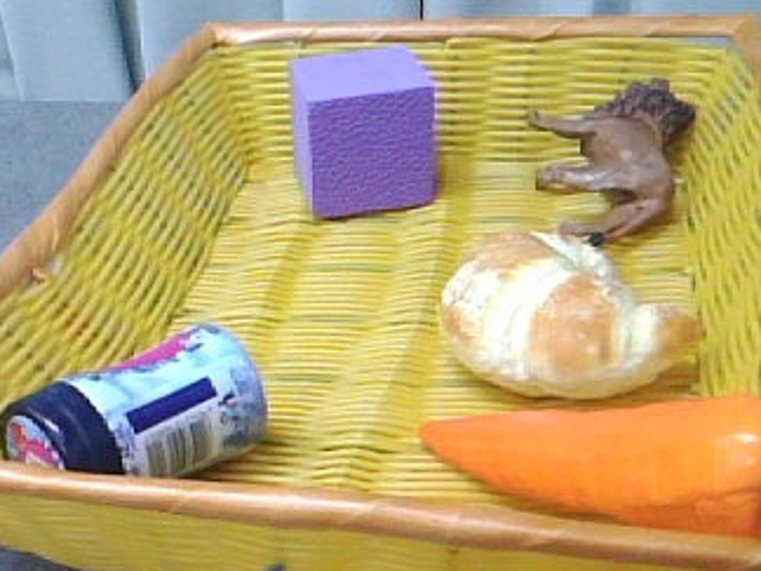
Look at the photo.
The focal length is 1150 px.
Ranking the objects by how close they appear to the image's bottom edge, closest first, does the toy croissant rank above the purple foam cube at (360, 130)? yes
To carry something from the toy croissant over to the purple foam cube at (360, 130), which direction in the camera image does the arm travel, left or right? left
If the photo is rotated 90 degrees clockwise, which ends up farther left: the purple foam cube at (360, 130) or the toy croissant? the toy croissant
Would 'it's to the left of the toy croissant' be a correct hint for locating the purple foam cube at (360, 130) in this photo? yes
